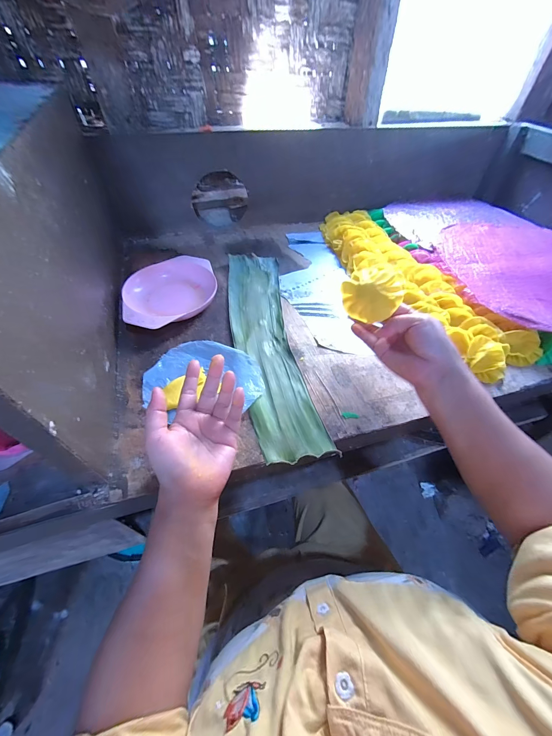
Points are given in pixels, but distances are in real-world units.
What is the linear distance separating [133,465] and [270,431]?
0.507 ft

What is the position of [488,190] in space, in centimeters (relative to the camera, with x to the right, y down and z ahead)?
(53.6, -44.7, 72.5)

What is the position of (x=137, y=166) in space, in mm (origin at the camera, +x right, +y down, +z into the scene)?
(-257, -373, 533)

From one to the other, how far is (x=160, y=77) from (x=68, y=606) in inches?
51.25

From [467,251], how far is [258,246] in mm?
411

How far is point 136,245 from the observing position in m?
0.604

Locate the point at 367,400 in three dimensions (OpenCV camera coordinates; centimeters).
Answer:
(12.0, 4.3, 37.9)

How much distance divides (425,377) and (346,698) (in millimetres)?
266

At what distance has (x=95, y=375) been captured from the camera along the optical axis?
31.8 cm

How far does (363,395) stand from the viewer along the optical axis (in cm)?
38.5

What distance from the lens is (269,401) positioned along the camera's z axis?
1.213ft

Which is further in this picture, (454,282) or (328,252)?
(328,252)

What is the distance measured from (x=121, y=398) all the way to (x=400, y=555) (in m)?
0.949

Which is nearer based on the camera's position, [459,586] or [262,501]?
[262,501]

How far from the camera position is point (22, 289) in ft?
0.712

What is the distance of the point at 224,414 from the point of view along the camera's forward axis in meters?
0.319

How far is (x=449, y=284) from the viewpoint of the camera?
1.571 ft

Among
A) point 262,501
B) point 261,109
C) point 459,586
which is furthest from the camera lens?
point 459,586

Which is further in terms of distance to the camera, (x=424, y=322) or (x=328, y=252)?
(x=328, y=252)

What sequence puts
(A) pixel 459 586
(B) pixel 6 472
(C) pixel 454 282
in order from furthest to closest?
(A) pixel 459 586
(C) pixel 454 282
(B) pixel 6 472

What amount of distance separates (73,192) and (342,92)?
644mm

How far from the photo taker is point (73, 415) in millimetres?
255

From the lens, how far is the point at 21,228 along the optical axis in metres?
0.232
